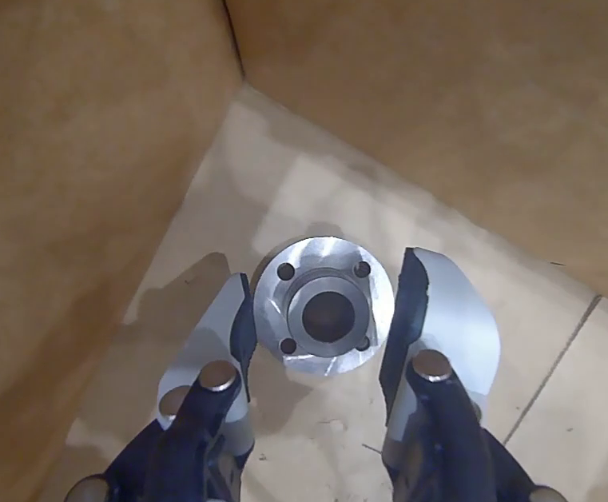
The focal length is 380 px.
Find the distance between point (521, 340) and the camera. ~159 mm
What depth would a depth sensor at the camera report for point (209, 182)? ~149 mm
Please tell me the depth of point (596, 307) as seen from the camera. ~158 mm
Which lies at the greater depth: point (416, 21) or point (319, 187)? point (319, 187)
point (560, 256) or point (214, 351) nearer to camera point (214, 351)
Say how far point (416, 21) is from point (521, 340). ~137 mm
